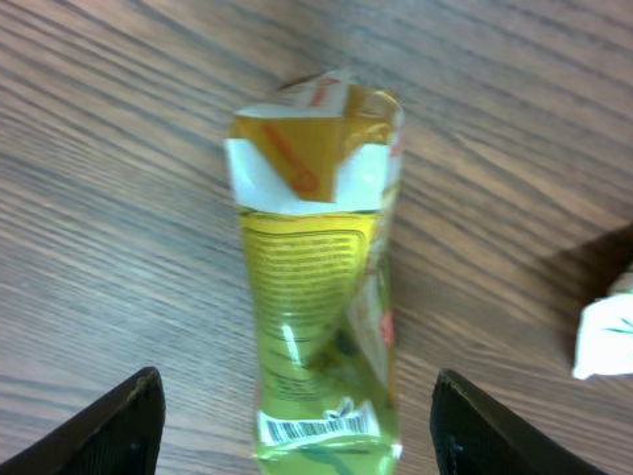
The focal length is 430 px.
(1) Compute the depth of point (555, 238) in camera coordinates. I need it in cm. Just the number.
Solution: 17.4
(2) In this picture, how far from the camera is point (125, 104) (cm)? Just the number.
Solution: 14.4
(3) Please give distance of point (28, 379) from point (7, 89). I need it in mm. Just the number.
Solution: 126
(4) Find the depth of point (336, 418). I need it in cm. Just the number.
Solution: 12.2
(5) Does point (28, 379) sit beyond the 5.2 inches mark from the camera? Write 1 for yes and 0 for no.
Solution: 1
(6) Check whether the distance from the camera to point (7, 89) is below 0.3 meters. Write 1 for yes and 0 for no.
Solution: 1
